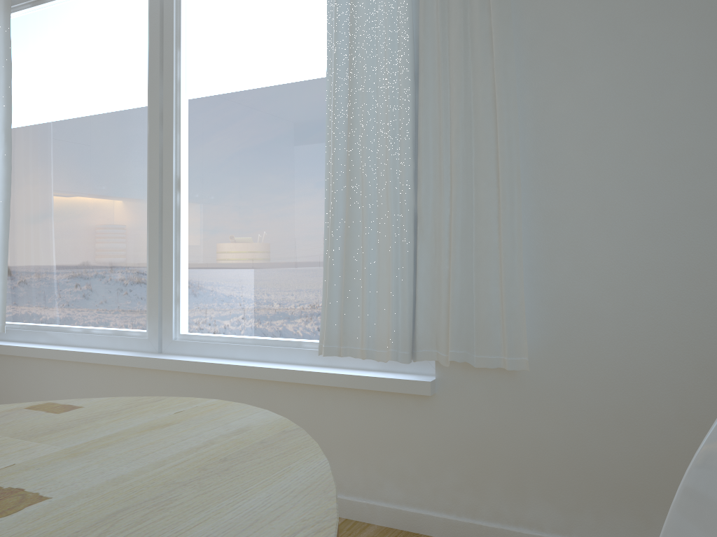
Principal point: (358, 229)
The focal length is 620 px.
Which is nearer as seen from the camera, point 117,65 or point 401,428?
point 401,428

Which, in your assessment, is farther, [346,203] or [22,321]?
[22,321]

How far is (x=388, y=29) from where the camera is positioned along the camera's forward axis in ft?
7.26

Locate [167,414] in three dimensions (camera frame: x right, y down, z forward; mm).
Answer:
(-308, 299, 1001)

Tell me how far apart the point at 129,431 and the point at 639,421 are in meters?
1.57

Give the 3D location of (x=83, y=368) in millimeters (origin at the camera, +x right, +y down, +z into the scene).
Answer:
(-1331, 676, 3001)

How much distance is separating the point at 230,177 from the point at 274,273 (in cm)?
49

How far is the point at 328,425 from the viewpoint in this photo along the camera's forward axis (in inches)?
93.7

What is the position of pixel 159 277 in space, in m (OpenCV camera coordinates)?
(-0.93, 0.22, 2.89)

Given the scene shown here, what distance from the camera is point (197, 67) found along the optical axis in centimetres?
286

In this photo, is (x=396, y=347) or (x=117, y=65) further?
(x=117, y=65)

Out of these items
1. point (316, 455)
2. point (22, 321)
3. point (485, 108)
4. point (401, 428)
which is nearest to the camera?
point (316, 455)

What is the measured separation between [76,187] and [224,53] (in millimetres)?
1110

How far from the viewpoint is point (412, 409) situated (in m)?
2.23

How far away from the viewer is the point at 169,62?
290 centimetres

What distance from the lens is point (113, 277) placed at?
3.06 metres

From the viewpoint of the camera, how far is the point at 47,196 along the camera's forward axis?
10.9ft

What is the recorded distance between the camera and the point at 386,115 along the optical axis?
2195mm

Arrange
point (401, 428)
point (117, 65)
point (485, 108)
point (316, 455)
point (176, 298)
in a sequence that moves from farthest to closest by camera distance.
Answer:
point (117, 65), point (176, 298), point (401, 428), point (485, 108), point (316, 455)

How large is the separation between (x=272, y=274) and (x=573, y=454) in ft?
4.42

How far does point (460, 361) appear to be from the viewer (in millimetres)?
2018

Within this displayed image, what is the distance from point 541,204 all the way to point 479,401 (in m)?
0.70

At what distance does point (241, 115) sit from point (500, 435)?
1689mm
